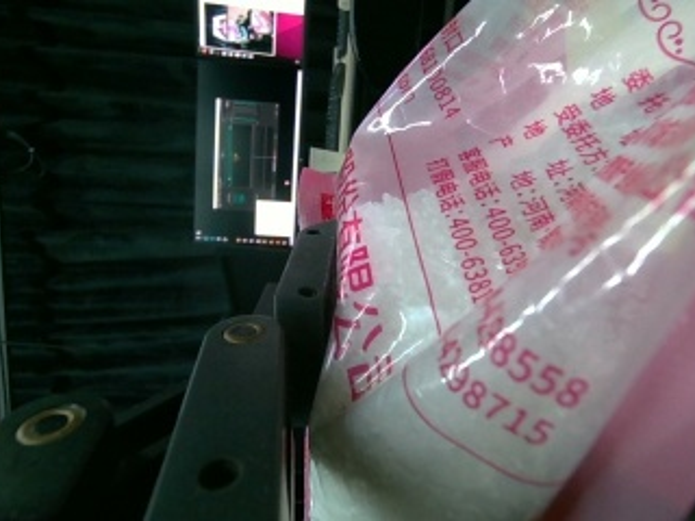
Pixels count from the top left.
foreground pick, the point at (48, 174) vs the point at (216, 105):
point at (216, 105)
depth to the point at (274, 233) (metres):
1.98
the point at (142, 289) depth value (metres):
2.39
